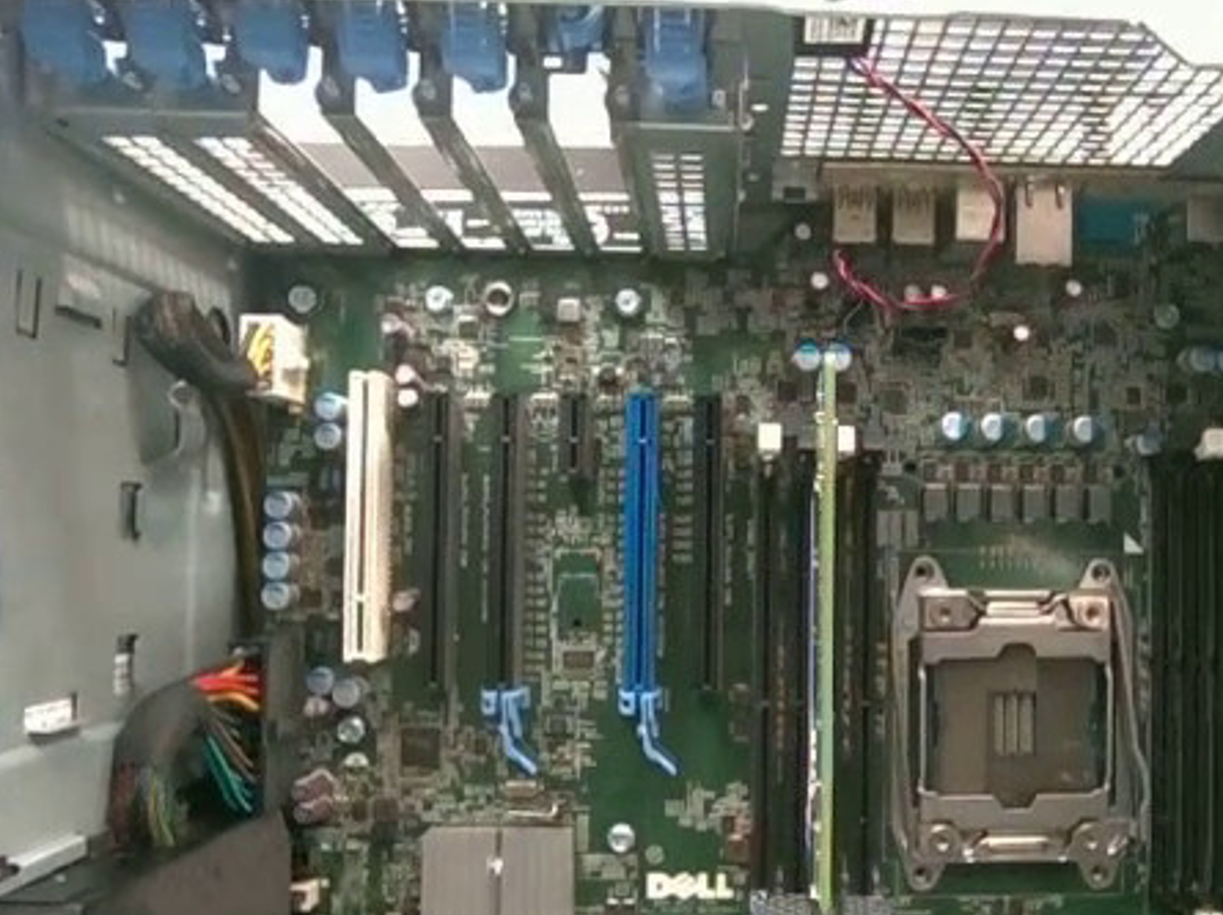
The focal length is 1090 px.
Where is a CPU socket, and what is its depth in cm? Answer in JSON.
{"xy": [1020, 759], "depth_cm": 33.6}
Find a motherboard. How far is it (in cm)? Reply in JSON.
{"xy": [707, 589], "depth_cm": 33.1}
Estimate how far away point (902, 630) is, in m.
0.336
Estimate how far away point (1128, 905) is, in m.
0.339
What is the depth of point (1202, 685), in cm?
34.0
